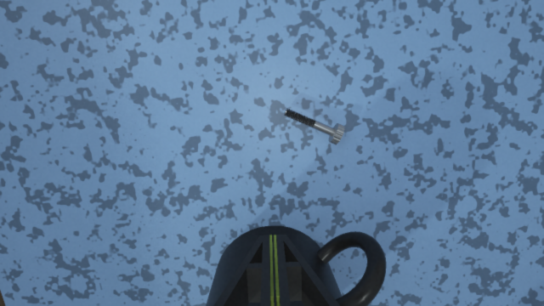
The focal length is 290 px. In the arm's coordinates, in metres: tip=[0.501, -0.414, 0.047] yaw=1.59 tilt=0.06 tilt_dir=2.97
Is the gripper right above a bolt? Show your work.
Bolt: pixel (315, 125)
Going straight down, the gripper lands at: (269, 175)
Error right in the picture ≈ 0.033 m
Error up in the picture ≈ 0.036 m
Picture right, in the arm's axes = (cos(yaw), sin(yaw)) = (cos(1.59), sin(1.59)) = (-0.019, 1.000)
Picture up, in the arm's axes = (-sin(yaw), cos(yaw)) = (-1.000, -0.019)
Move = error right × picture right + error up × picture up = 0.033 × (-0.019, 1.000) + 0.036 × (-1.000, -0.019) = (-0.037, 0.032) m
Target = tip + move = (0.501, -0.414) + (-0.037, 0.032) = (0.464, -0.382) m
Distance to move = √((-0.037)² + 0.032²) = 0.049 m
Lined up (within 0.02 m)? 0.049 ≥ 0.02, so no
